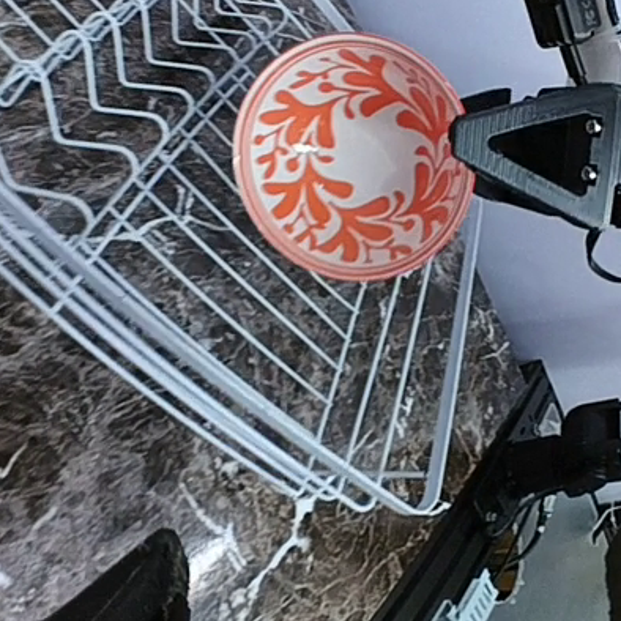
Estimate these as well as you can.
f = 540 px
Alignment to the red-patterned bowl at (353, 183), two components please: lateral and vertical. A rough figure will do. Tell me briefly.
Translate 2 centimetres to the left and 2 centimetres up.
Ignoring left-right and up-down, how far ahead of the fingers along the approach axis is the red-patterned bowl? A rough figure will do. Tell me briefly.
Roughly 21 centimetres.
